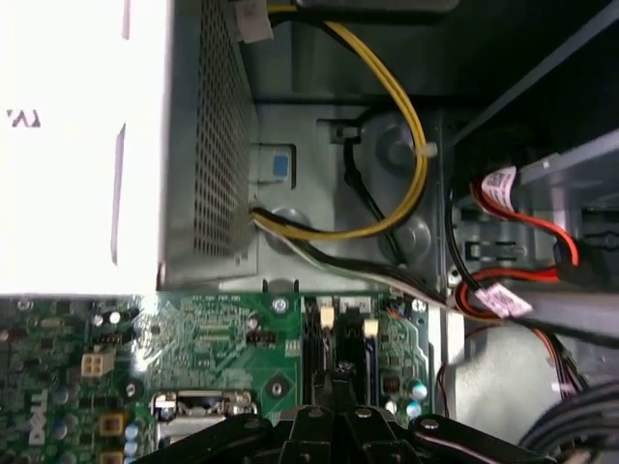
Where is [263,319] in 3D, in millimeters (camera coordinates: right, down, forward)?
(-24, 43, 202)

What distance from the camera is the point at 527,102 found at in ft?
0.48

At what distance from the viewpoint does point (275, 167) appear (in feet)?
0.72

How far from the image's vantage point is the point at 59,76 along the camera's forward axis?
6.4 centimetres

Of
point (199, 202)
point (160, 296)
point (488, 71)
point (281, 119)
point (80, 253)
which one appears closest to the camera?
point (80, 253)

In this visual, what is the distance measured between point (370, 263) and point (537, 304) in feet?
0.29

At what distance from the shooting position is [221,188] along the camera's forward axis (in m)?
0.12

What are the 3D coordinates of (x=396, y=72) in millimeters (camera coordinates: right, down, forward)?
(42, -78, 182)

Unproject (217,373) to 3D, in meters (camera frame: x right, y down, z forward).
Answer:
(-0.047, 0.071, 0.199)

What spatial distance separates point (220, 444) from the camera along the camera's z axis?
0.09 metres

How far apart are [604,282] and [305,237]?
0.12 meters

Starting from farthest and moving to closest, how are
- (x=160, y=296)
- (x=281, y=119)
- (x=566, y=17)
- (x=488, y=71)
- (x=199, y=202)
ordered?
(x=281, y=119) → (x=160, y=296) → (x=488, y=71) → (x=566, y=17) → (x=199, y=202)

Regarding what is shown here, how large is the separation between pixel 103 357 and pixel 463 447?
0.17 meters

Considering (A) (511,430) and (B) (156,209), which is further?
(A) (511,430)

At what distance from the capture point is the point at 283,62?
0.18 meters

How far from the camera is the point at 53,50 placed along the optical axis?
2.54 inches

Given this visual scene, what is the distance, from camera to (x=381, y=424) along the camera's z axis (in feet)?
0.34

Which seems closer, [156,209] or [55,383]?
[156,209]

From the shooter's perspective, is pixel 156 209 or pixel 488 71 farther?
pixel 488 71

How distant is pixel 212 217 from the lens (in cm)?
10.0

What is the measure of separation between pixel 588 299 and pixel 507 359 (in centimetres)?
11.9

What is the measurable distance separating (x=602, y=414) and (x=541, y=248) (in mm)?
96

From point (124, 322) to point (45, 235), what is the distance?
15.4 centimetres
